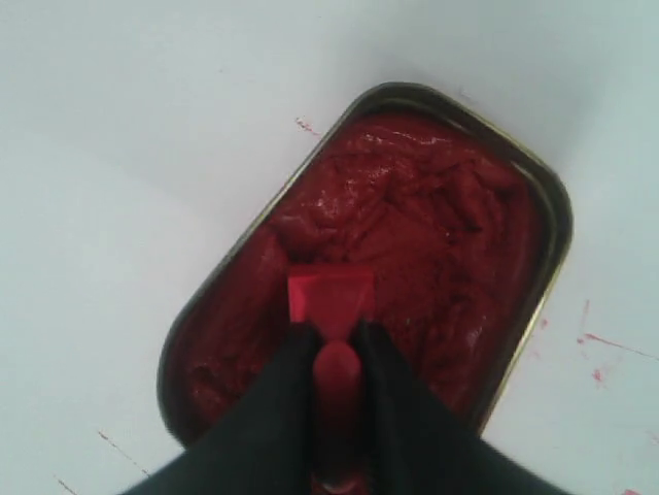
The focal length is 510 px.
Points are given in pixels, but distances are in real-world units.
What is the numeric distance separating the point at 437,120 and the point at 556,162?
0.051 metres

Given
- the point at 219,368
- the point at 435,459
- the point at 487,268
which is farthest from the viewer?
the point at 487,268

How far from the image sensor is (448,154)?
0.184 meters

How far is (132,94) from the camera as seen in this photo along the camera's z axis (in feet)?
0.649

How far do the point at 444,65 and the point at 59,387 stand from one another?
0.625 feet

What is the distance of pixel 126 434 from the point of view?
0.627 feet

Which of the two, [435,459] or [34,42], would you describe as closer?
[435,459]

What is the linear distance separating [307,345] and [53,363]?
138mm

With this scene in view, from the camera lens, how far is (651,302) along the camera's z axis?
19.2 cm

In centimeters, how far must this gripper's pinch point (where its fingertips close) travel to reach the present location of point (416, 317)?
7.2

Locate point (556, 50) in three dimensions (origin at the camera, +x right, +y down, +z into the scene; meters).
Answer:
(0.088, -0.067, 0.197)

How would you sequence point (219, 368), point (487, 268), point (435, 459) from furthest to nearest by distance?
point (487, 268) > point (219, 368) > point (435, 459)

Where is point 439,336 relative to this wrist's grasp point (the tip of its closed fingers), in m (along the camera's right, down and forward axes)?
(0.038, 0.008, 0.061)

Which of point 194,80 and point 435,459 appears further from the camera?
point 194,80

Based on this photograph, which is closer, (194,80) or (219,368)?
(219,368)

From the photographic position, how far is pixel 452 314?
182 mm

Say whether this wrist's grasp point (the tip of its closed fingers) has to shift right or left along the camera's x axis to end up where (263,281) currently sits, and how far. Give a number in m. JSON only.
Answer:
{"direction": "left", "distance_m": 0.023}

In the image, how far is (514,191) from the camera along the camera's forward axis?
0.184 meters

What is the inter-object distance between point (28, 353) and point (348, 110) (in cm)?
15.2

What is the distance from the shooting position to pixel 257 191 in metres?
0.195

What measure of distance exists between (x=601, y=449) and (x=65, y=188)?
22.5 centimetres

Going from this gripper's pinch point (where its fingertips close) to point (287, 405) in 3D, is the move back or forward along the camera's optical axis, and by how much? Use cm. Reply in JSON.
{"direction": "back", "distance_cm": 3.9}

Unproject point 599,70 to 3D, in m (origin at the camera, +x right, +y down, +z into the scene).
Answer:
(0.104, -0.059, 0.196)

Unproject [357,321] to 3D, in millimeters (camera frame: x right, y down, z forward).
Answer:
(7, 22, 114)

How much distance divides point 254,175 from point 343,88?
0.158 feet

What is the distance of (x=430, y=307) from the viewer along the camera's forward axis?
0.184m

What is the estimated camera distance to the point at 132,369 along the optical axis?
19.2cm
